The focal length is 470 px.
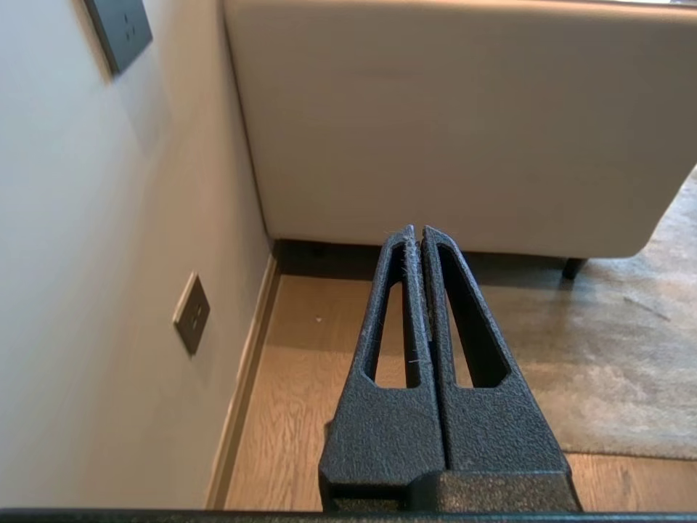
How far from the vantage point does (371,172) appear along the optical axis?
0.924 meters

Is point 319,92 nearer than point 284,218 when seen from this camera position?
Yes

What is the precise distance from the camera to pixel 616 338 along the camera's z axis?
1064mm

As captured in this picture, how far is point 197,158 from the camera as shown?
676mm

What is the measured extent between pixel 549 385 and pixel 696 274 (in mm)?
582

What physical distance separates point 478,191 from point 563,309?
0.415 meters

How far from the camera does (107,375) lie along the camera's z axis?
48.0 centimetres

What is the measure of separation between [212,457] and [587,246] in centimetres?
86.9

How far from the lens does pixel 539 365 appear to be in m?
1.019

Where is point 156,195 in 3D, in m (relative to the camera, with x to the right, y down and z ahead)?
(-0.221, -0.076, 0.563)

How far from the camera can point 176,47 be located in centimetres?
58.9

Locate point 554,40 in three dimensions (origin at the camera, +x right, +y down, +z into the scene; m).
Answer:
(0.314, -0.338, 0.708)

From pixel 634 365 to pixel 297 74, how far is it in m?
0.931

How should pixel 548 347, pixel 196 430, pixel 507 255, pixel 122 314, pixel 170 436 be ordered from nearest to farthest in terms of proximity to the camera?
pixel 122 314
pixel 170 436
pixel 196 430
pixel 548 347
pixel 507 255

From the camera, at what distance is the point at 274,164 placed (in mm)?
931

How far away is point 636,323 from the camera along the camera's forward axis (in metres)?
1.092

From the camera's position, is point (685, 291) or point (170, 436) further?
point (685, 291)

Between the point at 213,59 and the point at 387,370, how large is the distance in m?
0.681

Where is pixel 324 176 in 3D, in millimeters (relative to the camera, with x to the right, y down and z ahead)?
(-47, -166, 944)

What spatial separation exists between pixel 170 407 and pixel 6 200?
372mm

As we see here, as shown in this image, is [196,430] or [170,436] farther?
[196,430]

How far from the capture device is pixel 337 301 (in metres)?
1.153

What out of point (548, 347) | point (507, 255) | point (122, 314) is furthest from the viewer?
point (507, 255)
